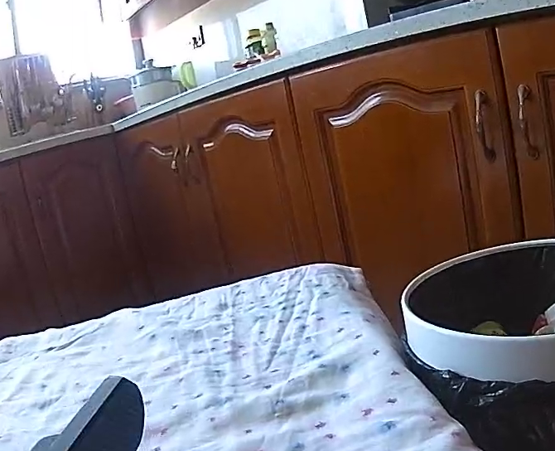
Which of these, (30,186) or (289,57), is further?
(30,186)

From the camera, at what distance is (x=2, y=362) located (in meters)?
0.470

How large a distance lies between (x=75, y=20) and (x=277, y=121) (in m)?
1.605

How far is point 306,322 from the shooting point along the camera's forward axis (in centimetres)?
42.0

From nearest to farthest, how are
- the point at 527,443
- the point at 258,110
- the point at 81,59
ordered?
1. the point at 527,443
2. the point at 258,110
3. the point at 81,59

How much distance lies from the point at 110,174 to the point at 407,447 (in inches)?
60.64

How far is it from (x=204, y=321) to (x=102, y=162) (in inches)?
49.76

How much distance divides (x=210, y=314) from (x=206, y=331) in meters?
0.041

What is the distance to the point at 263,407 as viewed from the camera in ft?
0.988

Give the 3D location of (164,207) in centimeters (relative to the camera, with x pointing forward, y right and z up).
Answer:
(150.7, -34.0, 5.3)

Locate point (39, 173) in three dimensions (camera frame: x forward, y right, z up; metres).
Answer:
(1.468, -0.748, 0.160)

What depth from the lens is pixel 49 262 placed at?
1496 mm

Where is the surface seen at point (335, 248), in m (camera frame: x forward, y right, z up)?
(1.025, 0.116, -0.046)

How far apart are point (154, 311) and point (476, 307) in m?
0.327

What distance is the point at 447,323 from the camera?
388mm

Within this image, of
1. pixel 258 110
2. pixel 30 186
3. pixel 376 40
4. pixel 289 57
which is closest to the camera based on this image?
pixel 376 40

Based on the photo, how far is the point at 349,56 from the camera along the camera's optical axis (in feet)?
2.818

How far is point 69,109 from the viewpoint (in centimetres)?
181.8

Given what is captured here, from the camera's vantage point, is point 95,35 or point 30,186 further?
point 95,35

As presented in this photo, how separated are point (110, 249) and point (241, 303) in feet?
4.038

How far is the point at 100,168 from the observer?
5.224 feet

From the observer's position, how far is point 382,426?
0.824 ft

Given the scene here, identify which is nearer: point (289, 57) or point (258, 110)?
point (289, 57)
